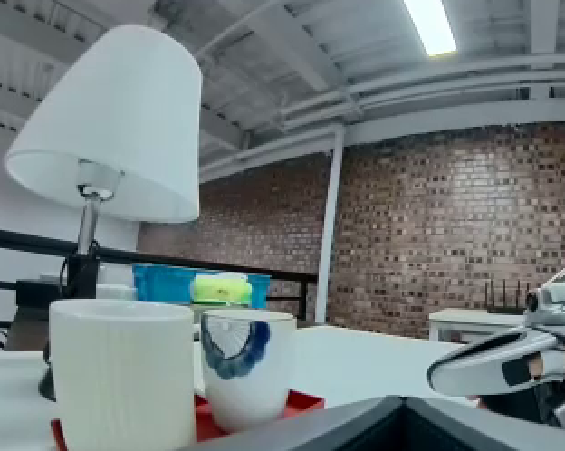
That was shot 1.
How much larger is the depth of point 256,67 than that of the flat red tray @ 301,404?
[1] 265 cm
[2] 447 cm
[1] 265 cm
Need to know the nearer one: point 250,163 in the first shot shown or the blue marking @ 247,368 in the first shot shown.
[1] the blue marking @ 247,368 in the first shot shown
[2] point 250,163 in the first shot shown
[1] the blue marking @ 247,368 in the first shot shown
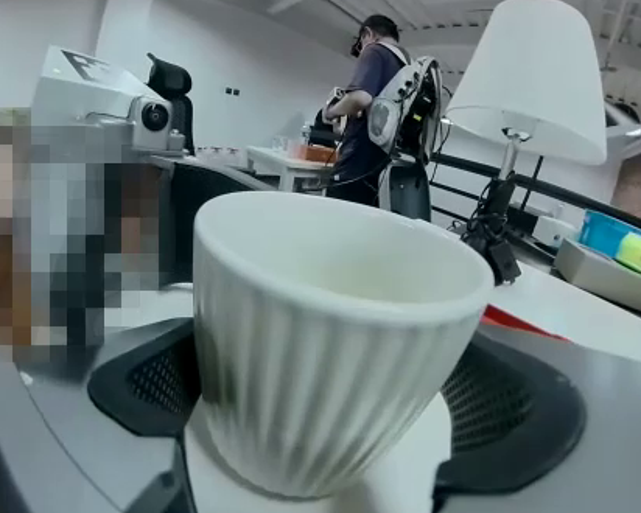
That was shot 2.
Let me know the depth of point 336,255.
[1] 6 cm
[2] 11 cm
[2] 11 cm
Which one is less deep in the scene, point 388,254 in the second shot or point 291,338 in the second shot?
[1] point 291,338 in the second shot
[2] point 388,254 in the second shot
[1] point 291,338 in the second shot
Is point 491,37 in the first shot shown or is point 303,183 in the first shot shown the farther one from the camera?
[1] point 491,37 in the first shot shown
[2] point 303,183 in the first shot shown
[2] point 303,183 in the first shot shown
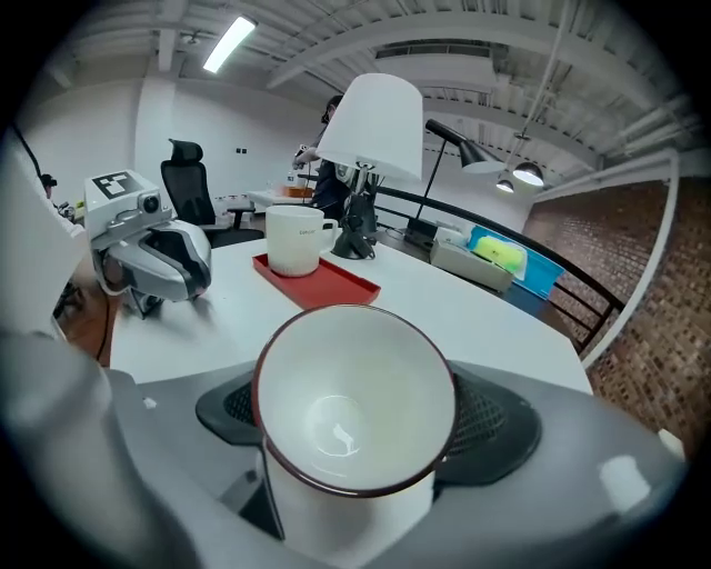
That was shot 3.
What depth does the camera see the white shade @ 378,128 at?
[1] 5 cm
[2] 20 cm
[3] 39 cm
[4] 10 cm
[2] 20 cm
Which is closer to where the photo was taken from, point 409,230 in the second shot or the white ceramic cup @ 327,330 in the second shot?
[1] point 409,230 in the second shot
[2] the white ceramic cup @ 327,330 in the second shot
[2] the white ceramic cup @ 327,330 in the second shot
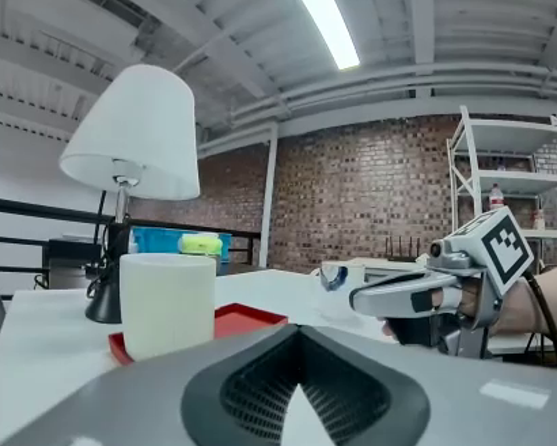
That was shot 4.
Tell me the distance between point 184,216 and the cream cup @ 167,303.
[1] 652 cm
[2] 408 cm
[2] 408 cm
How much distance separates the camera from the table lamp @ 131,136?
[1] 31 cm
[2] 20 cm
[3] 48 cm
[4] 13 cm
[2] 20 cm
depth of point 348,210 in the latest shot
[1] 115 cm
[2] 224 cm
[2] 224 cm
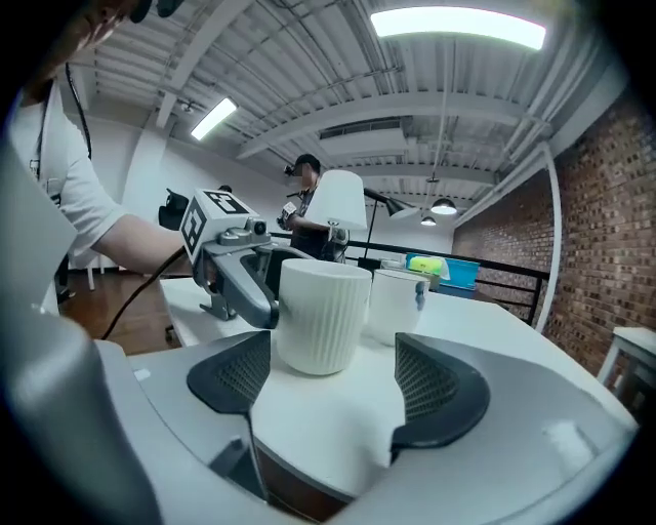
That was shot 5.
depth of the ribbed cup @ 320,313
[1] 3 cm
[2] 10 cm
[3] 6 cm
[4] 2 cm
[2] 10 cm
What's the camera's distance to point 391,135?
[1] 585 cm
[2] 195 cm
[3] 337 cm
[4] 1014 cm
[2] 195 cm
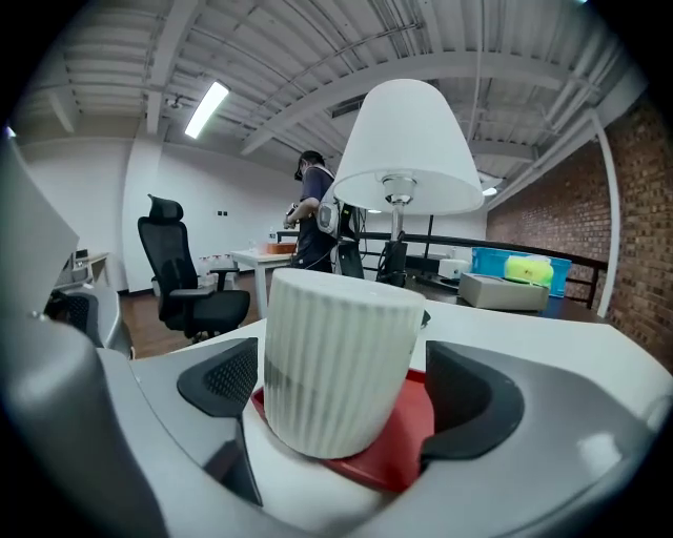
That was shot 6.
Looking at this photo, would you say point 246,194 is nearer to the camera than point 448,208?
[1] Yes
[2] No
[2] No
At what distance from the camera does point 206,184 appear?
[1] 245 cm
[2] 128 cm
[1] 245 cm
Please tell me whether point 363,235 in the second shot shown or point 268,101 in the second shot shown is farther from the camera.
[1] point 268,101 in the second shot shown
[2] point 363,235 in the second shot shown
[1] point 268,101 in the second shot shown
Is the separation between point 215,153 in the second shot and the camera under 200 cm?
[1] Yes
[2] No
[2] No
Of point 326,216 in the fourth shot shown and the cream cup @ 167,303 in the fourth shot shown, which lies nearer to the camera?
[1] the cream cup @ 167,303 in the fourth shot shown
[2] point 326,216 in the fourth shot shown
[1] the cream cup @ 167,303 in the fourth shot shown
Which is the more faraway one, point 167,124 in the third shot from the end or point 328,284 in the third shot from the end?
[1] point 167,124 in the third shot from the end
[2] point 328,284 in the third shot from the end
[2] point 328,284 in the third shot from the end
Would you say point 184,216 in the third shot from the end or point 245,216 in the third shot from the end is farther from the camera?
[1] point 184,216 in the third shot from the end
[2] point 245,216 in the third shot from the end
[1] point 184,216 in the third shot from the end
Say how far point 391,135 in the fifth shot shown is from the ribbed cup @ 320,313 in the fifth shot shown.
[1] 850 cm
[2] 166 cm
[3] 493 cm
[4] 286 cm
[4] 286 cm
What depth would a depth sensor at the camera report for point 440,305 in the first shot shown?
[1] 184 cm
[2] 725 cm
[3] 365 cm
[1] 184 cm
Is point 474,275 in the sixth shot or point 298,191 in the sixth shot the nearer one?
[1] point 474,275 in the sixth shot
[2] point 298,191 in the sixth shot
[1] point 474,275 in the sixth shot
